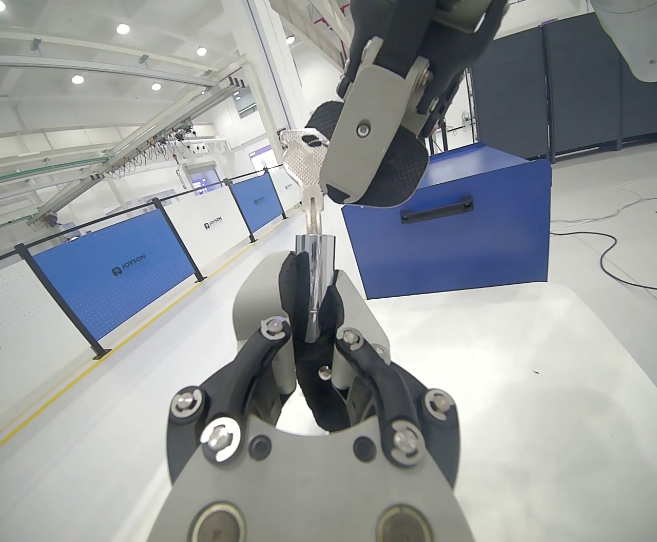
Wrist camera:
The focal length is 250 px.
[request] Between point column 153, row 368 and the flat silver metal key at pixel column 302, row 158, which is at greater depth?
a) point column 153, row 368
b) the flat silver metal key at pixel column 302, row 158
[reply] a
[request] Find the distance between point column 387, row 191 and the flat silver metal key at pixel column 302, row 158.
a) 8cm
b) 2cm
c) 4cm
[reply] c
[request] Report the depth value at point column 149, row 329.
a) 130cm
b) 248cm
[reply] b
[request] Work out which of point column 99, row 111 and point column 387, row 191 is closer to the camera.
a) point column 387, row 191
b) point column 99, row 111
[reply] a
